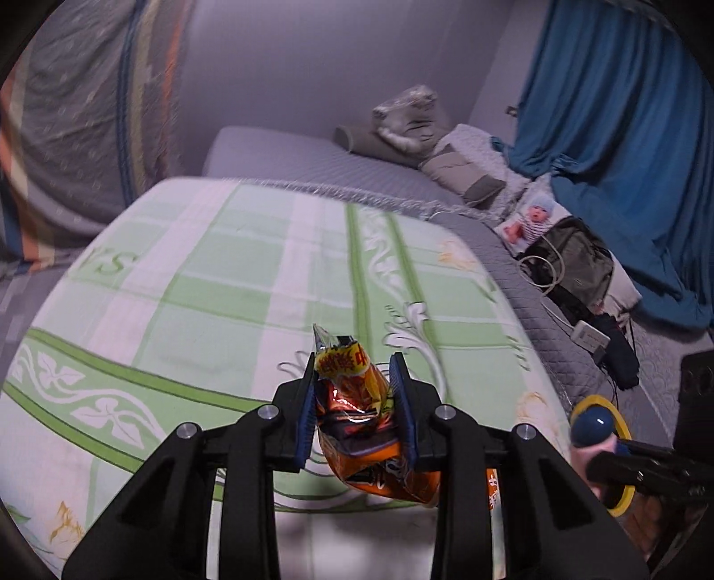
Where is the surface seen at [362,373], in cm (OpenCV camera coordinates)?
(0.2, 3.2, 10.3)

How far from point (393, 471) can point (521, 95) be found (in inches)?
87.16

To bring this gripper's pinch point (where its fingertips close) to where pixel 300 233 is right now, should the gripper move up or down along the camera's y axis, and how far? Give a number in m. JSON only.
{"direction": "up", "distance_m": 0.123}

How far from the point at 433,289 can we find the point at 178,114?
4.528 ft

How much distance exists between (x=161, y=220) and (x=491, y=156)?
183.7 centimetres

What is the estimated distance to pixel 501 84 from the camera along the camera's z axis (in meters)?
1.565

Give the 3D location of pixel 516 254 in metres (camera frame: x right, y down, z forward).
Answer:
(0.704, -0.155, 1.060)

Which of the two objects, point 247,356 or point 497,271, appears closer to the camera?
point 247,356

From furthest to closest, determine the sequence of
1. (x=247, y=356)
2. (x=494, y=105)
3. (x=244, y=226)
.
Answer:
(x=494, y=105)
(x=244, y=226)
(x=247, y=356)

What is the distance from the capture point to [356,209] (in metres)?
0.531

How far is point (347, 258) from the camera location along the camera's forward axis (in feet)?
1.331

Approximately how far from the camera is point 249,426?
0.231 feet

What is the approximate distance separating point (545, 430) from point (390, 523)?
0.225 metres

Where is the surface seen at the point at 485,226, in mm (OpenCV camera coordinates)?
(650, -323, 1260)

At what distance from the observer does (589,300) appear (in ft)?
2.655

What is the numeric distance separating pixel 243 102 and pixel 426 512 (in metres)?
1.888

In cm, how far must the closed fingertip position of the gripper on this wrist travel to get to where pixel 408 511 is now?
15.3

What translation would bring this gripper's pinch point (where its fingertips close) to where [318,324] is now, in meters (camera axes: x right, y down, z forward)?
(-0.042, 0.003, 0.164)

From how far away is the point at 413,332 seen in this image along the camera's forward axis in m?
0.325

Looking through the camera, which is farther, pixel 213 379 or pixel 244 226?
pixel 244 226

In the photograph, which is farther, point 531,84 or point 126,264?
point 531,84

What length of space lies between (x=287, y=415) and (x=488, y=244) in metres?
1.157

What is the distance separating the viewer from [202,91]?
1.105 m

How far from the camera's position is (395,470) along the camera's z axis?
90 mm

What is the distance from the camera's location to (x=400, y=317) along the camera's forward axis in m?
0.341

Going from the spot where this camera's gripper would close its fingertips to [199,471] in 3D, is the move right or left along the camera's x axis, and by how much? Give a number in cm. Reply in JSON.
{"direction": "left", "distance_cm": 4.5}

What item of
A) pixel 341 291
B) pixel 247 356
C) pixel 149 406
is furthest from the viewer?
pixel 341 291
